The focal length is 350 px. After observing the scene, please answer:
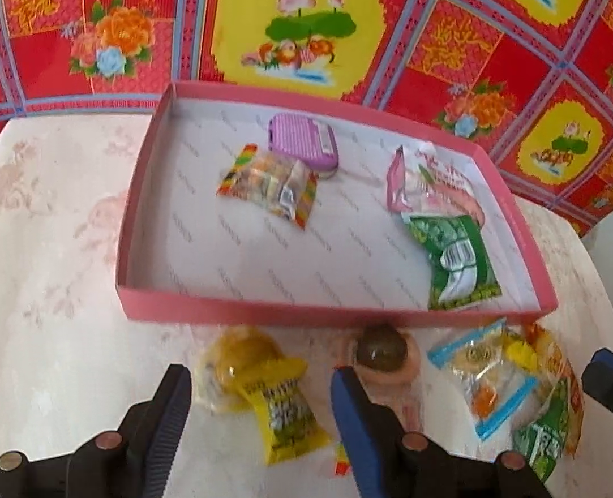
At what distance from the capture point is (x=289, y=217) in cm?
20.7

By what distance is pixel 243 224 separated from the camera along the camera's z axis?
0.196 meters

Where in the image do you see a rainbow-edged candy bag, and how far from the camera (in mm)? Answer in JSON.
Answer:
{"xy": [266, 184], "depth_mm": 196}

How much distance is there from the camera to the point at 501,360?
172 mm

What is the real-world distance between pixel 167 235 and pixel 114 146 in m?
0.092

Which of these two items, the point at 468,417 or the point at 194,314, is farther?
the point at 468,417

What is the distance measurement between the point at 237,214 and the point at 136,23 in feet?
0.508

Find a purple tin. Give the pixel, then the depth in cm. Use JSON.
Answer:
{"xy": [304, 141], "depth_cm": 23.1}

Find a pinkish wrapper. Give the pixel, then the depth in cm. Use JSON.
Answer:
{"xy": [380, 353], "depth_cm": 16.2}

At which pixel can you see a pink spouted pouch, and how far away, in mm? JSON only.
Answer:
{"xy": [425, 176], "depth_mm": 227}

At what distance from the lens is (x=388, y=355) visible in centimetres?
16.2

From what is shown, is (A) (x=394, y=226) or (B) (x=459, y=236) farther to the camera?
(A) (x=394, y=226)

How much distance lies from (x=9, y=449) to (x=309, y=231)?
0.201 m

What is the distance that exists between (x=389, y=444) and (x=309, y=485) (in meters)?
0.079

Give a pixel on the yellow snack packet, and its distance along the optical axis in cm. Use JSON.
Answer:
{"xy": [266, 401], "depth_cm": 12.3}

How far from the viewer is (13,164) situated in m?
0.173

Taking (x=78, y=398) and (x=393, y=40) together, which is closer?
(x=78, y=398)

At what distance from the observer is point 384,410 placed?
0.089 meters

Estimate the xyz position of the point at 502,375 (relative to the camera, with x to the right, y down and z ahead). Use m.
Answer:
(0.118, 0.070, 0.170)

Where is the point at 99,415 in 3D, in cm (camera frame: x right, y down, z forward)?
(-8.8, 7.1, 11.6)

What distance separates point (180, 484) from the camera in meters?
0.111

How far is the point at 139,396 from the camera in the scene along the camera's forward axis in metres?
0.128
